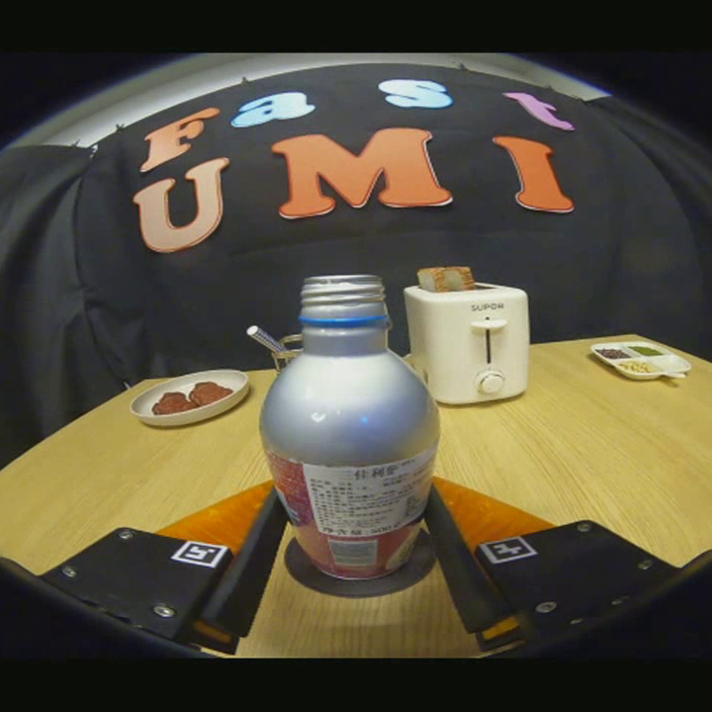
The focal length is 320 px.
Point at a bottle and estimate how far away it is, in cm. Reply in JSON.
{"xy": [350, 418], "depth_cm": 9.3}
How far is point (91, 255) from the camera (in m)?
0.801
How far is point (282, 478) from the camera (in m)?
0.108
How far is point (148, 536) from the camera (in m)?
0.074
